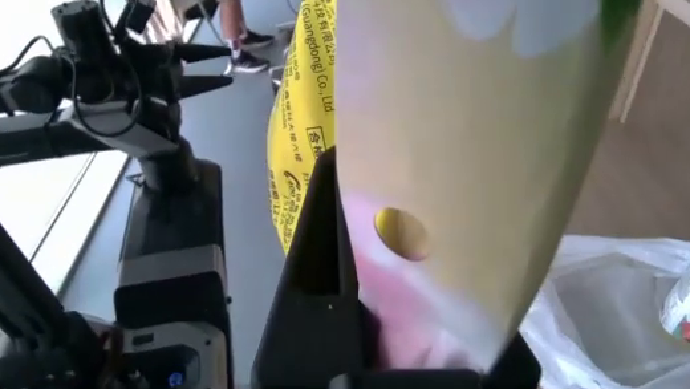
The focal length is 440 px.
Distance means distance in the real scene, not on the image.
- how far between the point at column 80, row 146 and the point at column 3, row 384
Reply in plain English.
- ~338mm
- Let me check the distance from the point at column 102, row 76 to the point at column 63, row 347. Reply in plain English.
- Roughly 357mm.
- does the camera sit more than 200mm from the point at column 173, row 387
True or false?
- true
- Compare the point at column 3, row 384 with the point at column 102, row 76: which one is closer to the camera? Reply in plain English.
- I'd say the point at column 3, row 384.
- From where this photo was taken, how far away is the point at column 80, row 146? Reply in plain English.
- I'd estimate 631mm.
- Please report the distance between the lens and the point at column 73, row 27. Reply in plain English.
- That's 536mm.
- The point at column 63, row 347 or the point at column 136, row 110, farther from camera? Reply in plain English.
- The point at column 136, row 110 is further.
